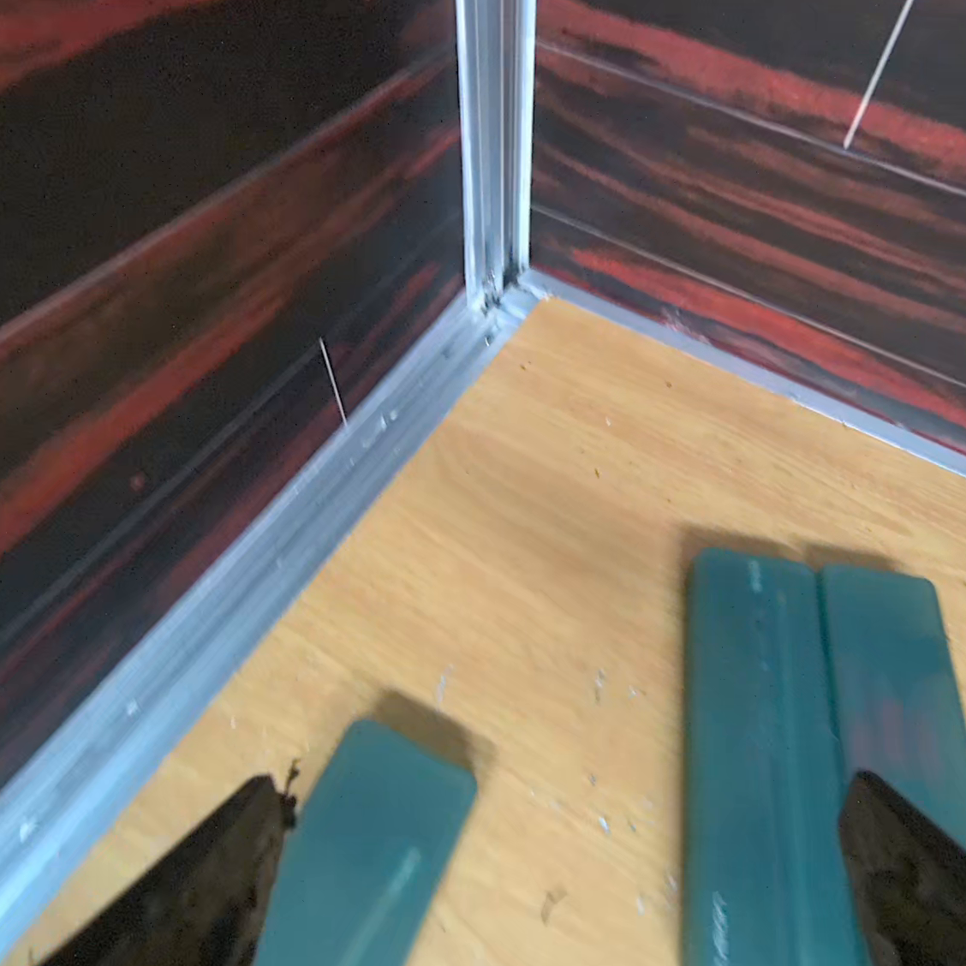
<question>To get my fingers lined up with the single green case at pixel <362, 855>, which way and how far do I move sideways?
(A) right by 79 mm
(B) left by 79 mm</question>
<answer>B</answer>
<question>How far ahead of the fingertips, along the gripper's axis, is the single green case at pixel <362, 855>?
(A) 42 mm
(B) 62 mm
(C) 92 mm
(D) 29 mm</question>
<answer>C</answer>
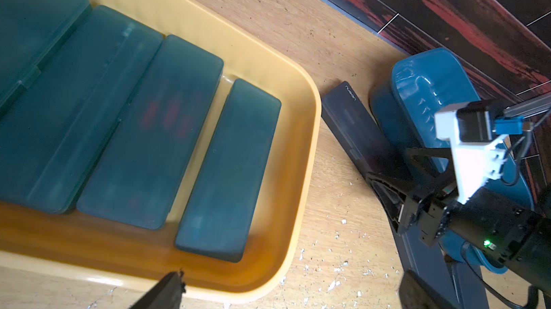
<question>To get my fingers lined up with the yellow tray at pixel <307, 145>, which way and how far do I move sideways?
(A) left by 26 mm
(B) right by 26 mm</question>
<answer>B</answer>
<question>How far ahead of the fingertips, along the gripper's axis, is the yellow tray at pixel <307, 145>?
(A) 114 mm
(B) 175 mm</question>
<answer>B</answer>
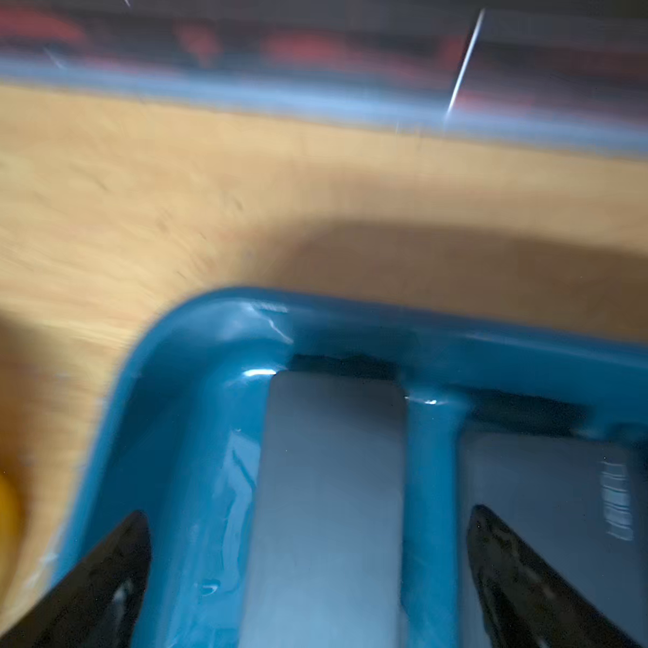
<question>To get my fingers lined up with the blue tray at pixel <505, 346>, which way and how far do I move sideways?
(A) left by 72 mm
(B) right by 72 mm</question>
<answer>B</answer>
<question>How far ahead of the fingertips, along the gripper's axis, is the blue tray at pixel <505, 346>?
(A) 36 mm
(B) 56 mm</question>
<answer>B</answer>
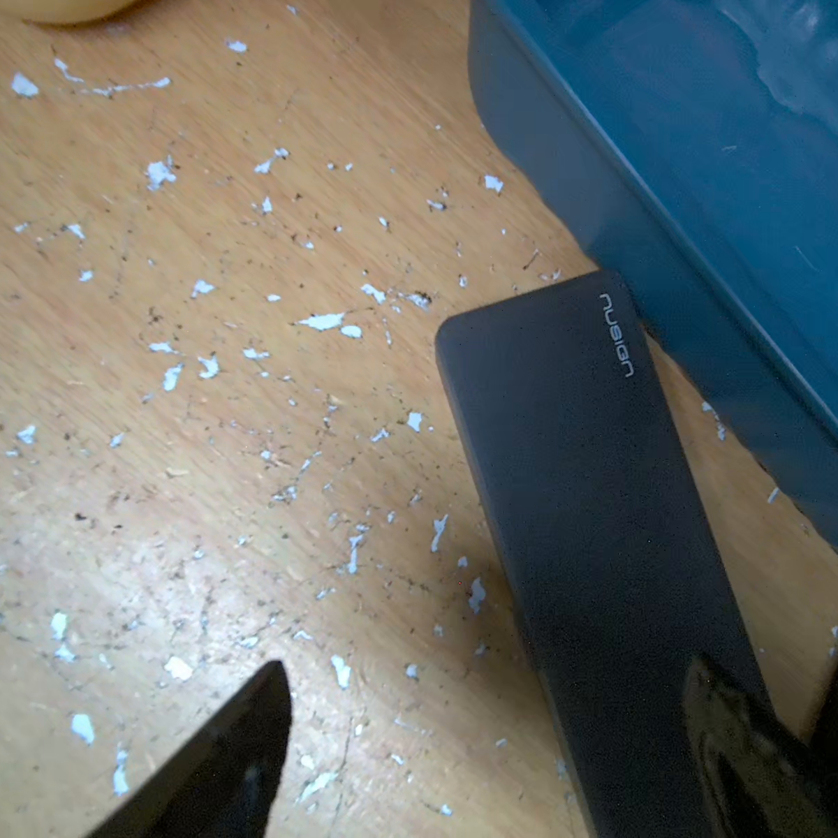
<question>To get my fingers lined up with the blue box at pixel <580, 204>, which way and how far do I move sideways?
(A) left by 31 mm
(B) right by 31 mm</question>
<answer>B</answer>
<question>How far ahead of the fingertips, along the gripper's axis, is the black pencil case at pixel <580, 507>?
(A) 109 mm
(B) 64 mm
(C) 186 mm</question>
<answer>B</answer>
